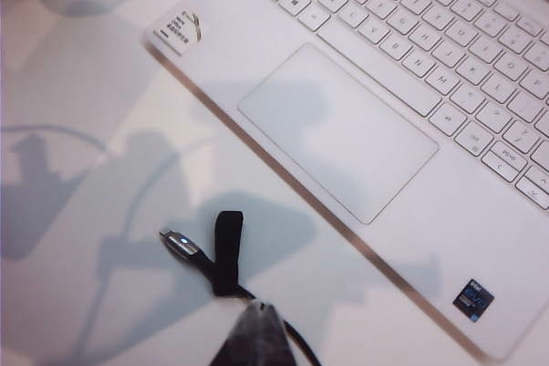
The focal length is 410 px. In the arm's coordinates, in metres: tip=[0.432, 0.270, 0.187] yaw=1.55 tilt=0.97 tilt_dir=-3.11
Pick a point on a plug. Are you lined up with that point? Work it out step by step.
Plug: at (178, 244)
Going straight down, the gripper lands at: (303, 326)
Error right in the picture ≈ -0.073 m
Error up in the picture ≈ 0.041 m
Picture right, in the arm's axes = (cos(yaw), sin(yaw)) = (cos(1.55), sin(1.55)) = (0.021, 1.000)
Picture up, in the arm's axes = (-sin(yaw), cos(yaw)) = (-1.000, 0.021)
Move = error right × picture right + error up × picture up = -0.073 × (0.021, 1.000) + 0.041 × (-1.000, 0.021) = (-0.043, -0.072) m
New position = tip + move = (0.432, 0.270) + (-0.043, -0.072) = (0.389, 0.198) m
Length of the move = √((-0.043)² + (-0.072)²) = 0.084 m
Lined up (within 0.02 m)? 0.084 ≥ 0.02, so no
